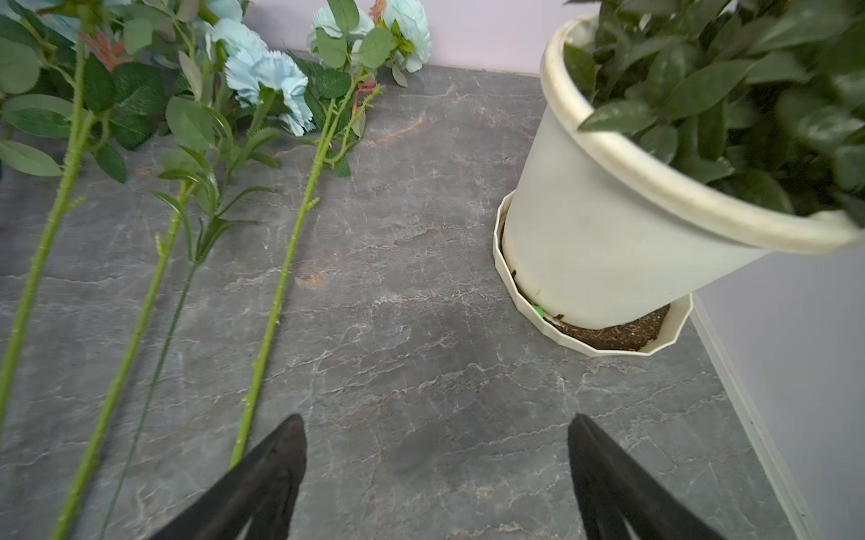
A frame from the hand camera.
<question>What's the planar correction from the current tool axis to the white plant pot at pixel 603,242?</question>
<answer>87 millimeters right / 27 millimeters up</answer>
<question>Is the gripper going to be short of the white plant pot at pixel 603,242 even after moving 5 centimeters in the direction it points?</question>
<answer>yes</answer>
